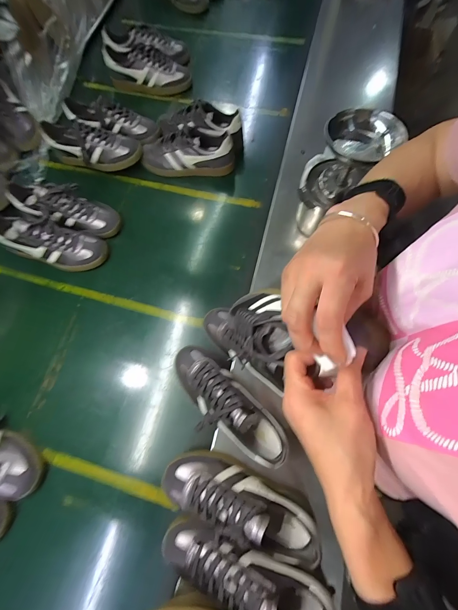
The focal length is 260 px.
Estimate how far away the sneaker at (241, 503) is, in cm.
42.7
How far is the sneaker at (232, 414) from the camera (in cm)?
47.7
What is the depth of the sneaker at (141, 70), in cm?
85.6
